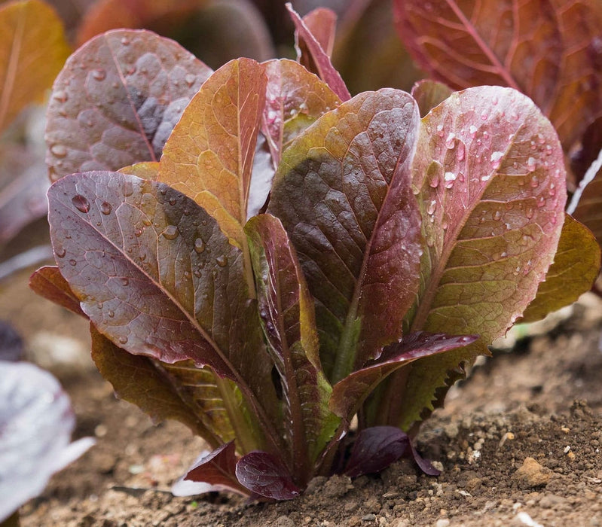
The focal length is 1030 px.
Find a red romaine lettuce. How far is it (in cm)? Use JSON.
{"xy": [295, 250], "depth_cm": 37.3}
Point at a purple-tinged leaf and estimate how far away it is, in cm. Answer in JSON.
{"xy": [480, 228], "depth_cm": 35.9}
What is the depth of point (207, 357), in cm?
36.5
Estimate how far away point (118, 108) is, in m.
0.411
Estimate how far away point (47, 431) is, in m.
0.364
